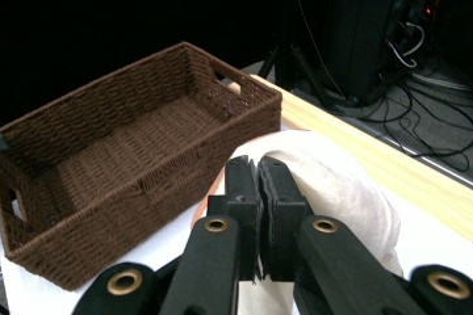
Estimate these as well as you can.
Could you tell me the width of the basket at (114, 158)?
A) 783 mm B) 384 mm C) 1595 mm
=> B
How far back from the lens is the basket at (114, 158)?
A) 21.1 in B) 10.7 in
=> A
